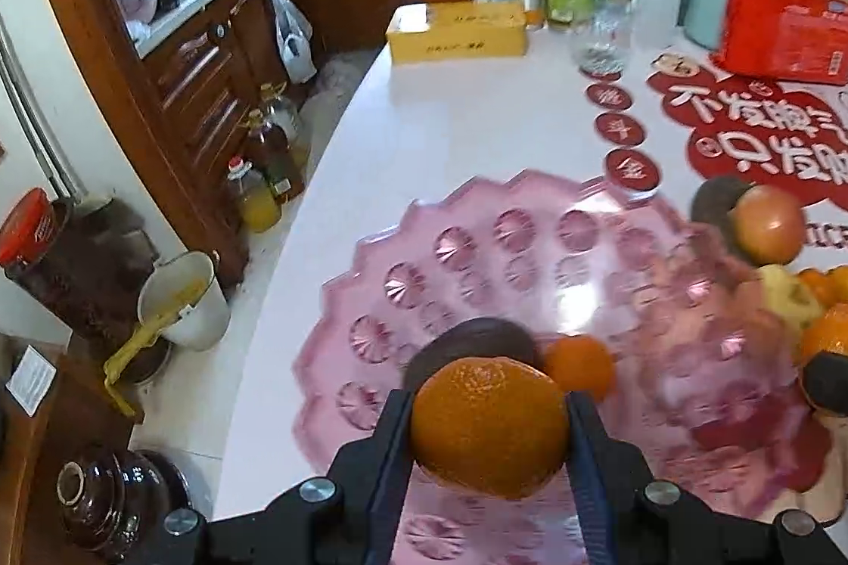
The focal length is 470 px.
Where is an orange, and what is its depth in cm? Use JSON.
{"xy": [491, 420], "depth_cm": 10.1}
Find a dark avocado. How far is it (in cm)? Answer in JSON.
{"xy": [483, 335], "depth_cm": 26.0}
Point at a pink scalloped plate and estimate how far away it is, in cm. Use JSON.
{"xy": [545, 253], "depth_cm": 32.1}
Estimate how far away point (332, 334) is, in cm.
25.8
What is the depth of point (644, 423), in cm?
27.4
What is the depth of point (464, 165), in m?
0.430
